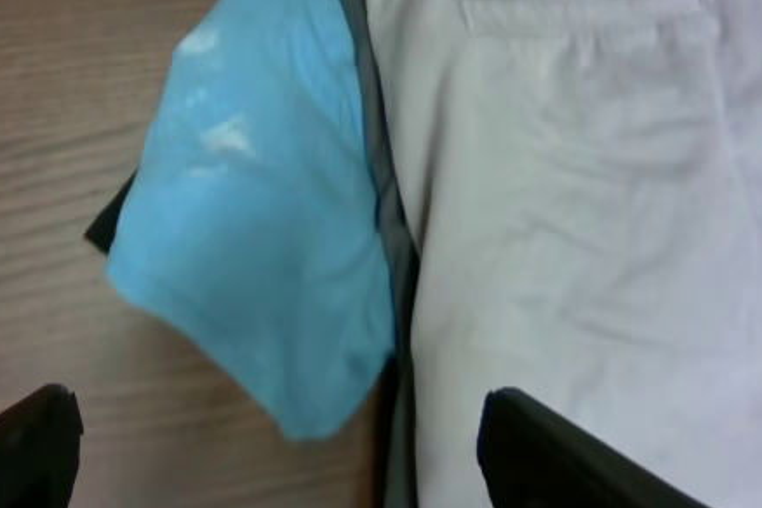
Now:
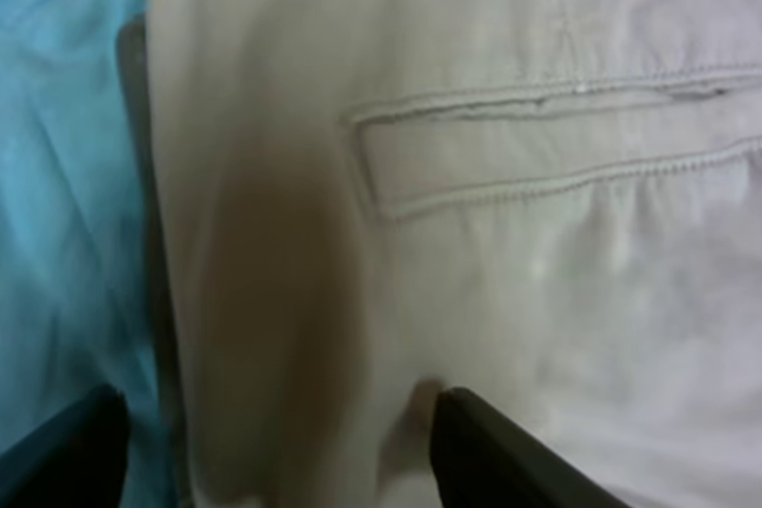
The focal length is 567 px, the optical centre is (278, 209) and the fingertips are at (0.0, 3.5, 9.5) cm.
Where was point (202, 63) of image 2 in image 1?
out of view
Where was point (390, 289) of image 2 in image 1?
[474, 64]
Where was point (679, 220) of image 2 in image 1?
[616, 52]
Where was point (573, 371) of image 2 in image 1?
[559, 115]
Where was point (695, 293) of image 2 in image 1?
[622, 83]
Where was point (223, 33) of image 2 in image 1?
out of view
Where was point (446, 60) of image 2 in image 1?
out of view
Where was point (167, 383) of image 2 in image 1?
[375, 127]
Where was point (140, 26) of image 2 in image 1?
out of view
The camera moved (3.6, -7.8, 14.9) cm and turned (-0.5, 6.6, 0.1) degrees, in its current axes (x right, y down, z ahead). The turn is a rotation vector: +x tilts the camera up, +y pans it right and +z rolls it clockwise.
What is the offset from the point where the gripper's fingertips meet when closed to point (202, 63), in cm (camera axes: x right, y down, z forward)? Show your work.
In image 1: out of view, so can't triangulate
Depth by eye ≈ 10.2 cm
Right of the camera = (x - centre x) × depth / focal length = (202 - 278) × 10.2 / 567 = -1.4 cm
Down from the camera = (y - centre y) × depth / focal length = (63 - 209) × 10.2 / 567 = -2.6 cm
From the fingertips = (right, down, depth) - fingertips = (-1.4, -2.6, 10.2) - (0.0, 3.5, 9.5) = (-1.4, -6.1, 0.7) cm
Between the fingers? no
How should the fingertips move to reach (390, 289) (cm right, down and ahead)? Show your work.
In image 1: (474, 64)
Lens distortion: small
Without the rotation = (474, 64) rotated by (0.5, -6.6, -0.1) degrees = (403, 63)
Shift in y = 63 - 289 = -226 px
Pixels from centre = 63 - 209 = -146 px
Depth = (focal length × move down - pixels from centre × move ahead) / shift = (567 × (-7.8) - (-146) × 14.9) / (-226) = (-4422.6 - (-2175.4)) / (-226) = -2247.2 / (-226) = 9.9 cm
Right of the camera = (x - centre x) × depth / focal length = (390 - 278) × 9.9 / 567 = 2.0 cm
Down from the camera = (y - centre y) × depth / focal length = (289 - 209) × 9.9 / 567 = 1.4 cm
From the fingertips = (right, down, depth) - fingertips = (2.0, 1.4, 9.9) - (0.0, 3.5, 9.5) = (2.0, -2.1, 0.4) cm
Between the fingers? maybe
